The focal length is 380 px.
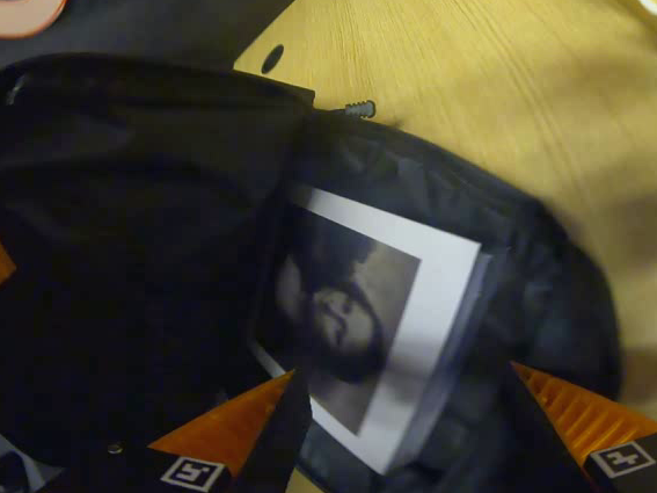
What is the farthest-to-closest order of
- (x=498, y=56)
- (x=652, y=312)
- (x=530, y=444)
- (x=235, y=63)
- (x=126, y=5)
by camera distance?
(x=235, y=63) > (x=126, y=5) > (x=498, y=56) > (x=652, y=312) > (x=530, y=444)

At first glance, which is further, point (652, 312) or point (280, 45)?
point (280, 45)

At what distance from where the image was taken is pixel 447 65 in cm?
24.4

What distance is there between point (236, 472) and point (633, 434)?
0.362 ft

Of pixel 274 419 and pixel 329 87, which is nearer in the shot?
pixel 274 419

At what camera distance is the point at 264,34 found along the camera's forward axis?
532 mm

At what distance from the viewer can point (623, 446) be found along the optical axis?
5.8 centimetres

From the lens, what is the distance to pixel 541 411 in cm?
9.4

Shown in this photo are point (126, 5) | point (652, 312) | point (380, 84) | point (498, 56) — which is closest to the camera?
point (652, 312)

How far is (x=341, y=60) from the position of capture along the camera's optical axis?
349 mm

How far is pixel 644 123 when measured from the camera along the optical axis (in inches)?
5.61

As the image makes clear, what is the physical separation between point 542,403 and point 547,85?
207mm

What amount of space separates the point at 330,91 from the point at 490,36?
183mm

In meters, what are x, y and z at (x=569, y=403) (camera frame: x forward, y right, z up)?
(0.095, 0.077, -0.062)

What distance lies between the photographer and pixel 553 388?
108 mm

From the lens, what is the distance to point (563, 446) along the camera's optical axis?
2.87 inches

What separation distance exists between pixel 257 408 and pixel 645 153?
236mm

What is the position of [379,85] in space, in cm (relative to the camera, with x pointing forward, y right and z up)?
(30.0, 4.1, 16.2)

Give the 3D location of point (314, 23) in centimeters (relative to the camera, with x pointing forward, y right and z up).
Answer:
(41.2, -3.1, 33.1)

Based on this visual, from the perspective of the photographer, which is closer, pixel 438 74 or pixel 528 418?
pixel 528 418

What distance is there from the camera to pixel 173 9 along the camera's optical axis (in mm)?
434
